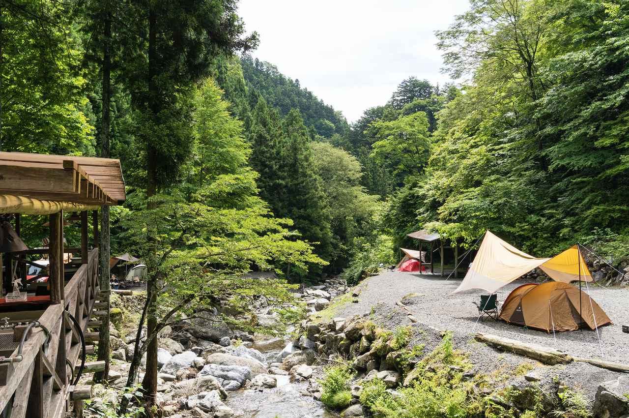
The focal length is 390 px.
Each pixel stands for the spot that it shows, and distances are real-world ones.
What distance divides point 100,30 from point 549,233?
1623 centimetres

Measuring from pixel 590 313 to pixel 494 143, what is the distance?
38.5ft

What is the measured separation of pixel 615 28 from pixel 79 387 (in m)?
17.5

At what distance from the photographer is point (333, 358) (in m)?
11.6

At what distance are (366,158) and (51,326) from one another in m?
43.2

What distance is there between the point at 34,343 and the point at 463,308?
1090 cm

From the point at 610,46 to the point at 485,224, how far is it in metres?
7.20

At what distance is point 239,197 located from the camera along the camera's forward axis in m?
20.0

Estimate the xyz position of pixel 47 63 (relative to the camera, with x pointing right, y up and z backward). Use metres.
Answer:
(-7.24, 3.94, -10.52)

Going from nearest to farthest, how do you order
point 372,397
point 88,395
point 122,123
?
point 88,395 < point 372,397 < point 122,123

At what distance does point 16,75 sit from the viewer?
1123 cm

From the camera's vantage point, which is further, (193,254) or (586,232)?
(586,232)

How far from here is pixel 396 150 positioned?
31.6m

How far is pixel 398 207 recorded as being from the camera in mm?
26594

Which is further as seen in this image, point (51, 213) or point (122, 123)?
point (122, 123)

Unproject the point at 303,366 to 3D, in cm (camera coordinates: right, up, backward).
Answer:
(-34, -478, -1180)

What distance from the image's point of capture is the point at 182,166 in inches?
433

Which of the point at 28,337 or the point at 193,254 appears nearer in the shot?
the point at 28,337

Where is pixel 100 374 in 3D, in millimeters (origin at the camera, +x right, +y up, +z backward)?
(-5048, -3900, -9133)

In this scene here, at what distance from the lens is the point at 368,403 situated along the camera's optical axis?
324 inches

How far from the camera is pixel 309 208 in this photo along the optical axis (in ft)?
99.5

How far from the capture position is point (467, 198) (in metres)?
16.8

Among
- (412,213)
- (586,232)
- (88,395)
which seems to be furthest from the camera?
(412,213)
